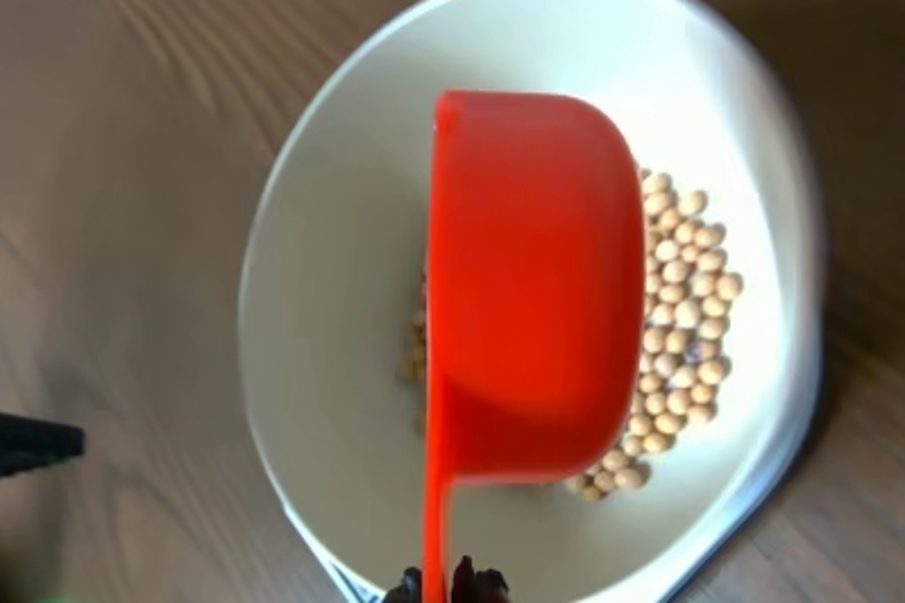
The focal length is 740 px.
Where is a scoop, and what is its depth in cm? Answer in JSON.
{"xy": [534, 227], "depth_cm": 9.0}
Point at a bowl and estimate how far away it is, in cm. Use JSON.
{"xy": [609, 41], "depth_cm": 18.8}
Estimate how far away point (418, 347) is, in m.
0.269
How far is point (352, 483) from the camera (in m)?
0.233
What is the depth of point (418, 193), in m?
0.256
